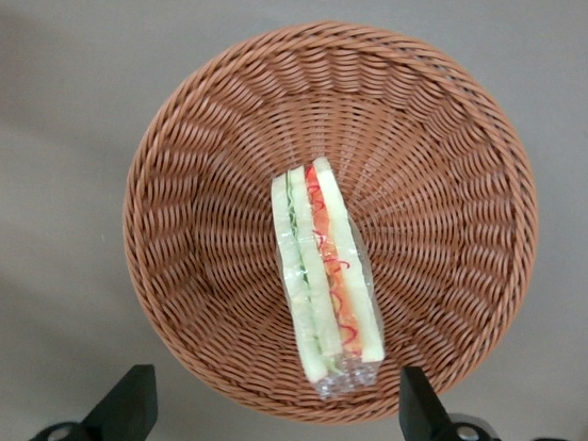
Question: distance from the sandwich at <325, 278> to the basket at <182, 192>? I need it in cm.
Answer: Approximately 14.0 centimeters.

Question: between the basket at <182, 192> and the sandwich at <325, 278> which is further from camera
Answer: The basket.

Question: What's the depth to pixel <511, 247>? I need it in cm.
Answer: Approximately 28.1 centimeters.

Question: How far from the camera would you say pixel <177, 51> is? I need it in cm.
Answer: Approximately 32.8 centimeters.

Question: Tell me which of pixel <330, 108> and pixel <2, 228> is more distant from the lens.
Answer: Pixel <2, 228>.

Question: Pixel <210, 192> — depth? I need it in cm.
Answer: Approximately 33.5 centimeters.

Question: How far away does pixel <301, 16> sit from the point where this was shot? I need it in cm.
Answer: Approximately 31.5 centimeters.

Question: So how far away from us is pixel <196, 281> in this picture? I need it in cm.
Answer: Approximately 34.7 centimeters.

